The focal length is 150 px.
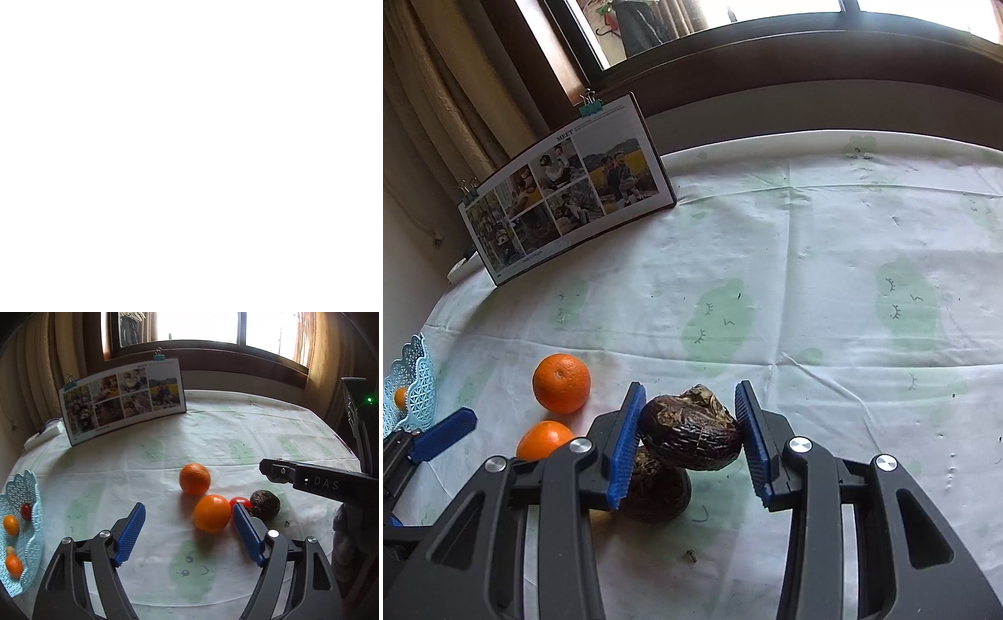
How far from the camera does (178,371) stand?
11.42 inches

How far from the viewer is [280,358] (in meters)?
0.583

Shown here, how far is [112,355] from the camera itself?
53.3 centimetres

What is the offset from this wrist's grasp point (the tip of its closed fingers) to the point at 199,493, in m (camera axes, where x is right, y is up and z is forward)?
(0.013, 0.005, 0.033)

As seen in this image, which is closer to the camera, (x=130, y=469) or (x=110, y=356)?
(x=130, y=469)

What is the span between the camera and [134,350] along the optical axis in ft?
1.801

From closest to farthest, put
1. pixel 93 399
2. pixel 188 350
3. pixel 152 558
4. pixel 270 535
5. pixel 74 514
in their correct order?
pixel 270 535
pixel 152 558
pixel 74 514
pixel 93 399
pixel 188 350

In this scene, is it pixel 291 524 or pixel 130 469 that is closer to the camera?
pixel 291 524

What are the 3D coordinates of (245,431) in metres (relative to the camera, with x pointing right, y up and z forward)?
(0.122, 0.077, 0.284)

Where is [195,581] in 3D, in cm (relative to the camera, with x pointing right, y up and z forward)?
(0.7, -10.8, 10.6)

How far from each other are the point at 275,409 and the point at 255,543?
0.469 metres

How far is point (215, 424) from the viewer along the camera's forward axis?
0.983 feet

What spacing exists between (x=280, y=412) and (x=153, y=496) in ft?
1.480

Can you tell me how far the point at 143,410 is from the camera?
0.985 feet

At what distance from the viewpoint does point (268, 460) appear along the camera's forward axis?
14.7 cm

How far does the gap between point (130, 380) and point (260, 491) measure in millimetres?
318

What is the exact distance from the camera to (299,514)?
0.148 m

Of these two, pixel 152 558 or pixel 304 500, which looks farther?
pixel 304 500

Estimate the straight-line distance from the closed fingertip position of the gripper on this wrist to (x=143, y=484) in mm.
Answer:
84

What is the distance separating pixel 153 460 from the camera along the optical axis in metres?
0.220

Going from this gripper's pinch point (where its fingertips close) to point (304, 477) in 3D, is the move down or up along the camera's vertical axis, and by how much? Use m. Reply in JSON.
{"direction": "up", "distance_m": 0.027}

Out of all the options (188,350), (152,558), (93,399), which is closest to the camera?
(152,558)

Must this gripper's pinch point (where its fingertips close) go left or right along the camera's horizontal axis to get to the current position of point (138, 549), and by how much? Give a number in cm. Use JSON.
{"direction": "left", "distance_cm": 5.1}

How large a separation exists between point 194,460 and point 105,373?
0.875 feet

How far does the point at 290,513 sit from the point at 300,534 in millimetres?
34

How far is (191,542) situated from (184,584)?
4.6cm

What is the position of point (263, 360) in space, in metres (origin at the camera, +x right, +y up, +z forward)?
(0.395, 0.566, 0.537)
